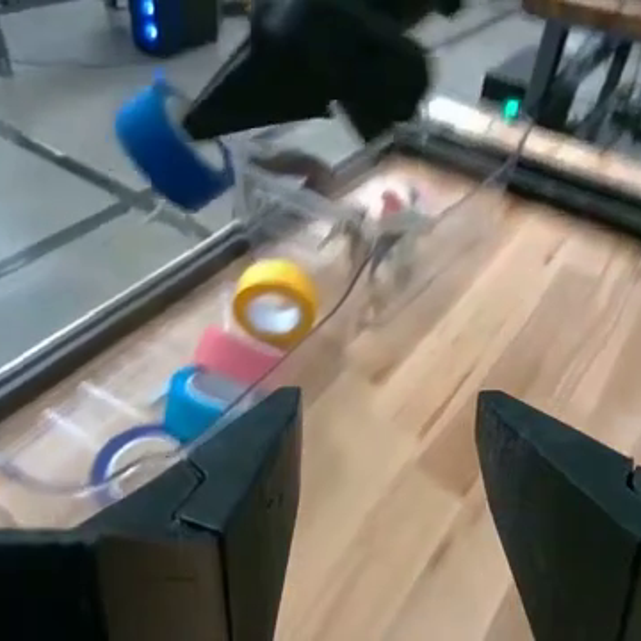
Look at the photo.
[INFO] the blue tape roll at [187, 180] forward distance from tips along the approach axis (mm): 180
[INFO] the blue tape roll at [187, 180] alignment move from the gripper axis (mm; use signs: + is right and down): -82, -27
